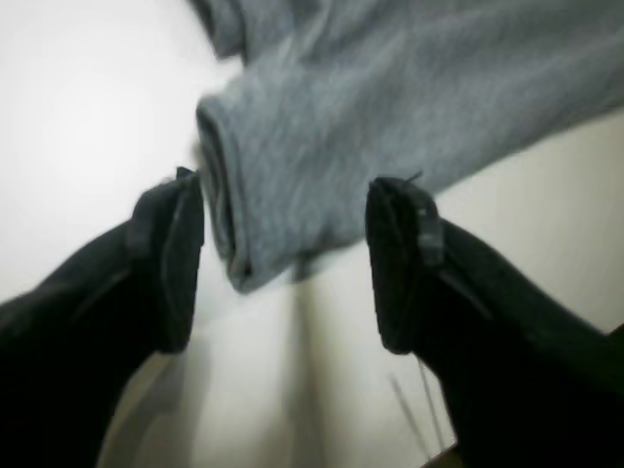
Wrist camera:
How far does the camera sit from the surface at (487,195)? Answer in metres. A rough figure will do. Just the number.
0.22
Quick check: how far is the surface at (82,302) from the surface at (487,195)? Answer in metres. A rough figure will do. Just the number.
0.20
Hey, which is nearer the camera, the surface at (287,178) or the surface at (82,302)?
surface at (82,302)
Let me check the distance from the surface at (269,52) to the surface at (132,172). Answer in metres. A rough figure will do. Just the number.
0.07
Estimate depth: the surface at (495,232). Answer in metres. A rough figure will do. Just the number.
0.22
How far is the surface at (495,232) away from the surface at (507,148)? Answer in metres. A rough figure will do. Just the number.
0.04
Please report the distance between the lens and the surface at (269,52). Answer in metres. A rough figure will do. Just the number.
0.17
What's the depth to the surface at (132,172)? Answer in metres. A rough figure will do. Just the number.
0.15
